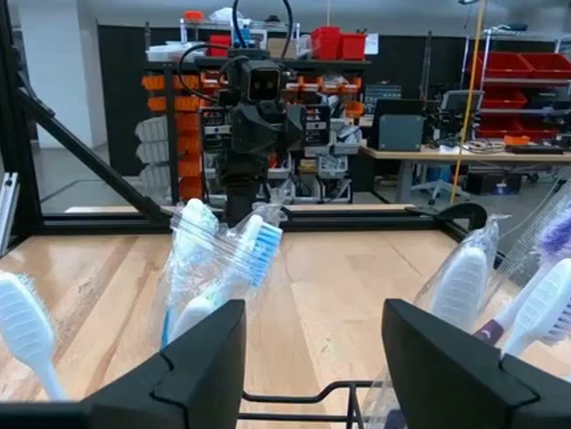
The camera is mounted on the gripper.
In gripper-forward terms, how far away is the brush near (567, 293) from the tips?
Something like 3.1 cm.
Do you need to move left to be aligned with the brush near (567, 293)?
no
